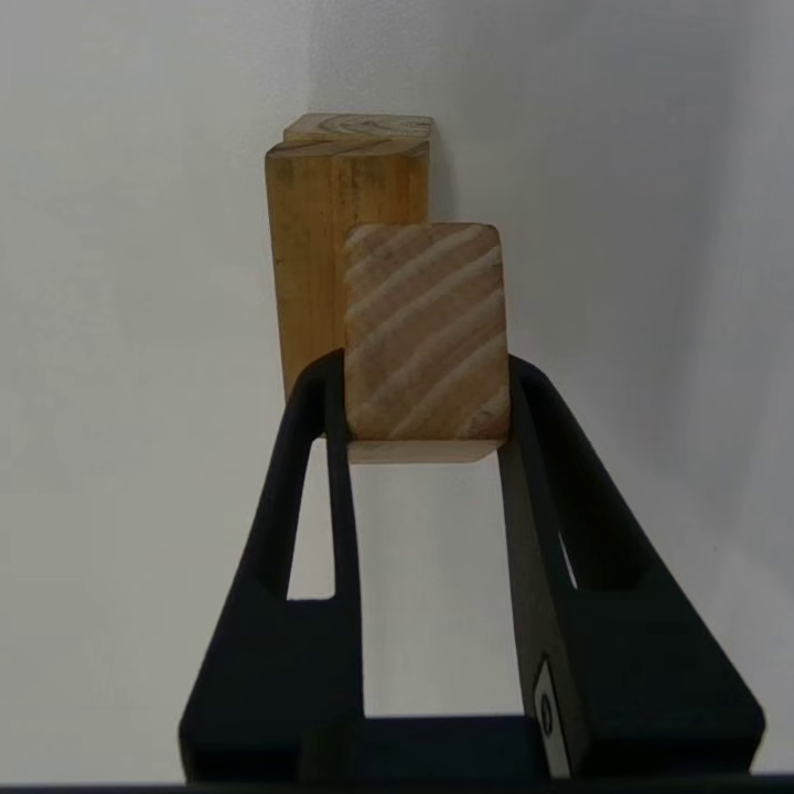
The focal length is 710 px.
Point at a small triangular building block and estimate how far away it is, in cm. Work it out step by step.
Pixel: (425, 324)
Edge pixels: (346, 344), (506, 341)
Span in the image = √((506 - 346)² + (344 - 341)²) = 160 px
Physical span ≈ 2.4 cm
Depth = focal length × physical span / span in the image = 710 × 2.4 / 160 = 10.7 cm
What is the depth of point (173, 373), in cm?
19.8
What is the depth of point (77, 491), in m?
0.222
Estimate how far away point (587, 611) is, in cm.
7.6
